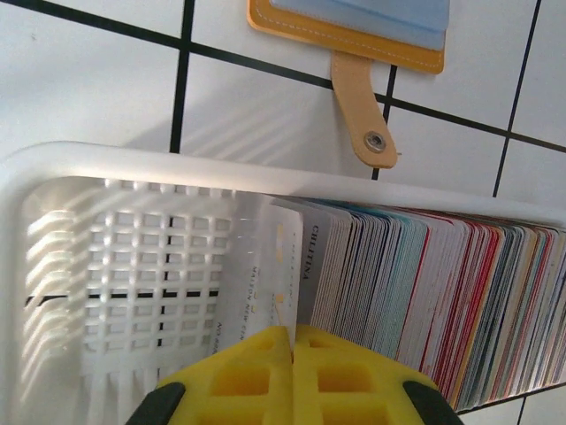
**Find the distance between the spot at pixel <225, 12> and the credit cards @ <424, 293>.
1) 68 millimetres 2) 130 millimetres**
2) 130 millimetres

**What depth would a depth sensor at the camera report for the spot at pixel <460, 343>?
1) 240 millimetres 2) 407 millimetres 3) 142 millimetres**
3) 142 millimetres

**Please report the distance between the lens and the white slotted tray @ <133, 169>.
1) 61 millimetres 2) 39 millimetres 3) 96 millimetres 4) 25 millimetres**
3) 96 millimetres

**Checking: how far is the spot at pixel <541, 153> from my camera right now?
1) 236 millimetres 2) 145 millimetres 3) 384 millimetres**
1) 236 millimetres

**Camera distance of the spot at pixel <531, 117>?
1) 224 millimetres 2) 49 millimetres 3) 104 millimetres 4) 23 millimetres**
1) 224 millimetres

